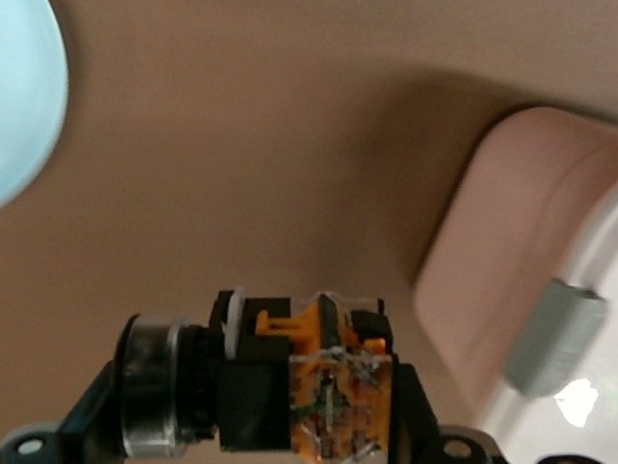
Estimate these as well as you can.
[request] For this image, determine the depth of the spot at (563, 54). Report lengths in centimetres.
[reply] approx. 39.8 centimeters
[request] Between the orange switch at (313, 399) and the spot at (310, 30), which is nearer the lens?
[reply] the orange switch at (313, 399)
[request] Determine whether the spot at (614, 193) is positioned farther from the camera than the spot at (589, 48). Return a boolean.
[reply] false
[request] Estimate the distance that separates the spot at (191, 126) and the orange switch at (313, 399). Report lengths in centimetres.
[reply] approx. 24.2 centimeters
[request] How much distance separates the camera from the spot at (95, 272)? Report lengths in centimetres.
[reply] approx. 36.9 centimeters
